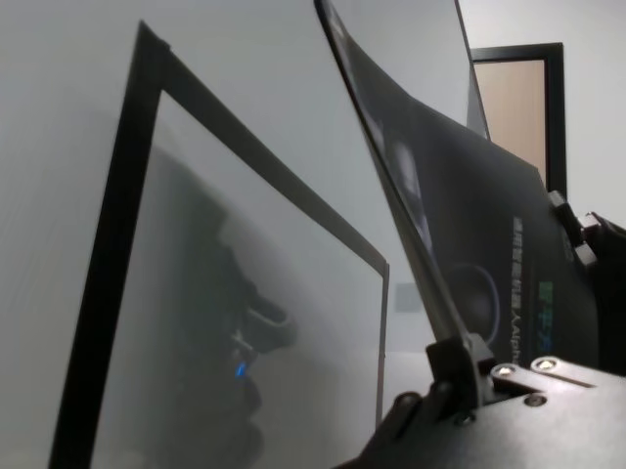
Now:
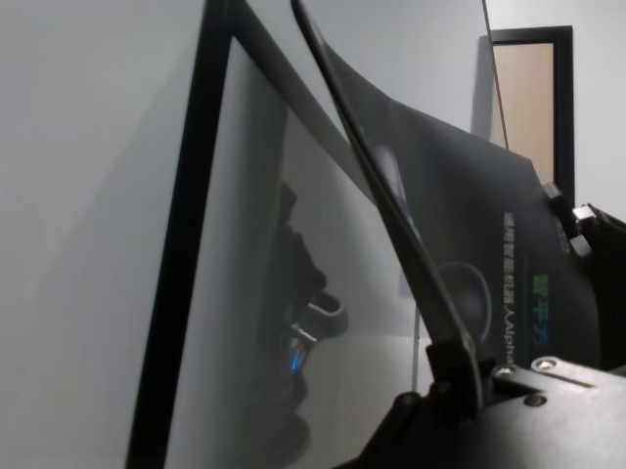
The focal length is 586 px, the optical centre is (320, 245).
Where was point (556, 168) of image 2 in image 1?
[548, 185]
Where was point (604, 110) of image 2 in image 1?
[595, 125]
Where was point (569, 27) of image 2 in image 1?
[560, 44]
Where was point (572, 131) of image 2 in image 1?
[564, 146]
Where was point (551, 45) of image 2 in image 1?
[541, 62]
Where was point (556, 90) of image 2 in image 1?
[546, 106]
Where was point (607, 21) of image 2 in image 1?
[596, 38]
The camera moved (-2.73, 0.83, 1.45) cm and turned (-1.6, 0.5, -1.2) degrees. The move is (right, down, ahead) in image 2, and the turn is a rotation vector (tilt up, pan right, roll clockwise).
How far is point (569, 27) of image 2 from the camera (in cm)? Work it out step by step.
Match in image 1: (560, 44)
Lens distortion: small
Corrected for the turn = (560, 44) rotated by (1.6, -0.5, 1.2) degrees = (561, 31)
Shift in x = 561 − 569 = -8 px, too small to triangulate
Depth by eye ≈ 179.3 cm
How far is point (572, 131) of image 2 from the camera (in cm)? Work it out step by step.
Match in image 1: (564, 146)
Lens distortion: small
Corrected for the turn = (564, 146) rotated by (1.6, -0.5, 1.2) degrees = (561, 135)
Shift in x = 561 − 572 = -11 px
Pixels from centre = 561 − 320 = 241 px
Depth = (focal length × move right − pixels from centre × move ahead) / shift = (586 × (-2.73) − 241 × 1.45) / (-11) = (-1599.78 − 349.45) / (-11) = -1949.23 / (-11) = 177.2 cm
